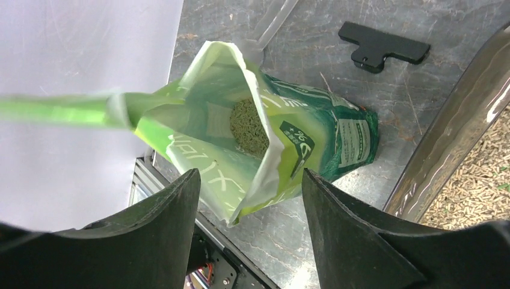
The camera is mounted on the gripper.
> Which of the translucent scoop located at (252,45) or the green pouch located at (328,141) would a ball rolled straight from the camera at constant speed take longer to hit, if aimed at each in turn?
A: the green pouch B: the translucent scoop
B
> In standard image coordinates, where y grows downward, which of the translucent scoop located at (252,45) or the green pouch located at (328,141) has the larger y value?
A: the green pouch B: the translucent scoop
A
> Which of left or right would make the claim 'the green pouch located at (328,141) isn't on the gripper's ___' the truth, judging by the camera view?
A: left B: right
A
